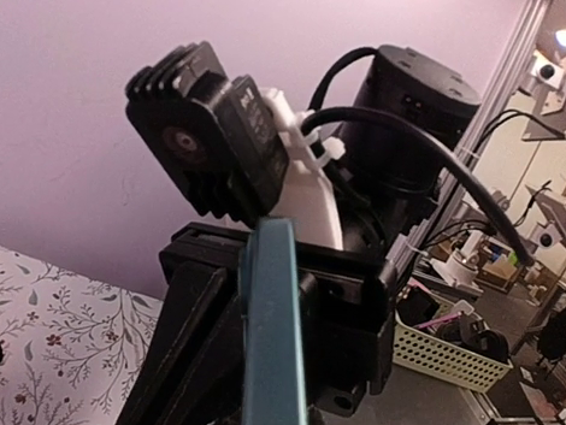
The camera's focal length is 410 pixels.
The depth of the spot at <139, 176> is 56 centimeters.
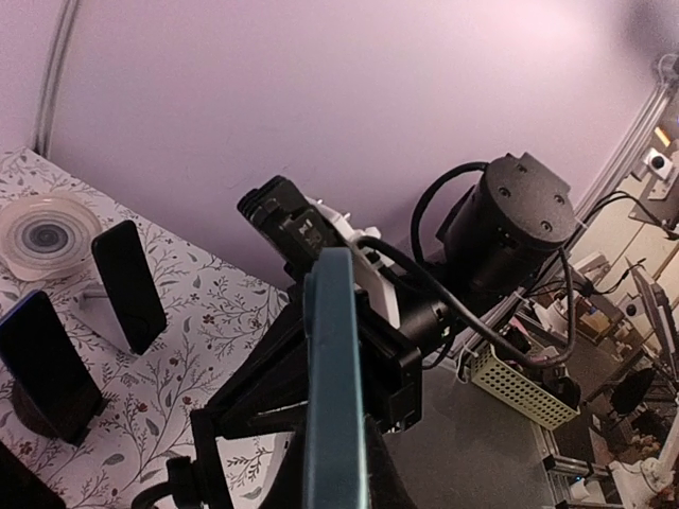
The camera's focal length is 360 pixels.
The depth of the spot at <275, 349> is 19 centimeters.
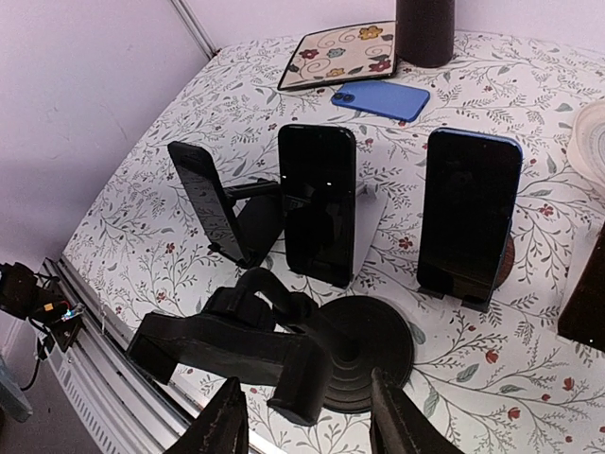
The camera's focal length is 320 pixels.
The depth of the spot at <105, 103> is 65 centimeters.
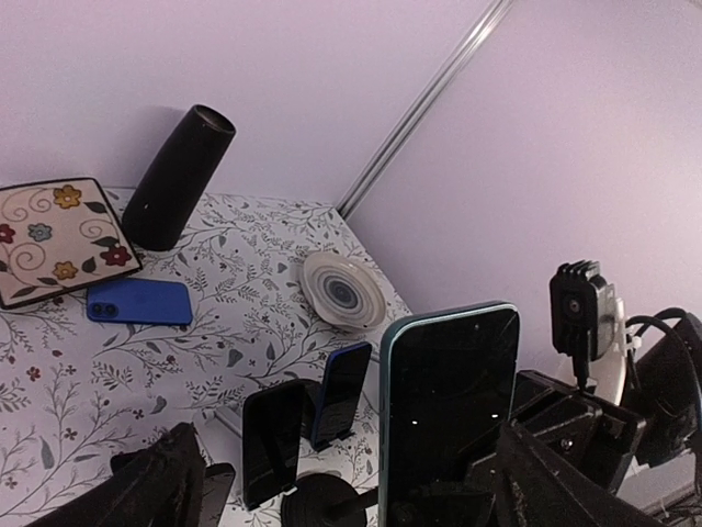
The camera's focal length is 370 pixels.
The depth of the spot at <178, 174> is 45 centimeters.
